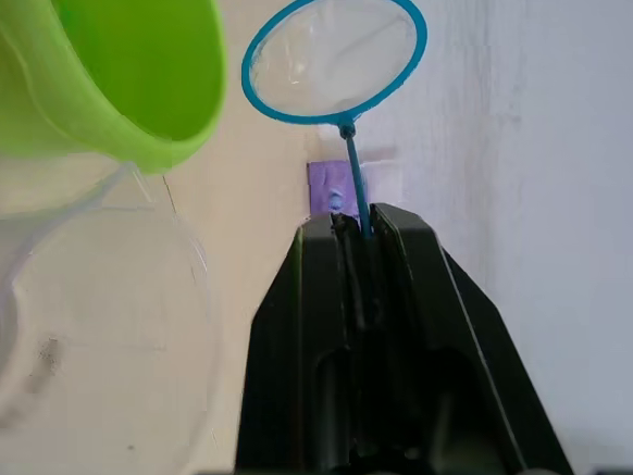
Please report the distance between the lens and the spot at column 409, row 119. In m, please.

0.687

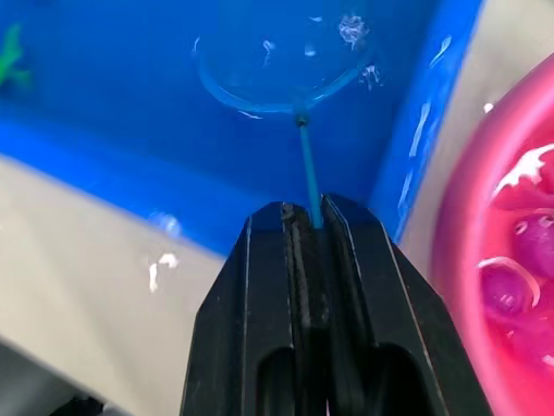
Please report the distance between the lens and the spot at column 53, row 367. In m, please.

0.234

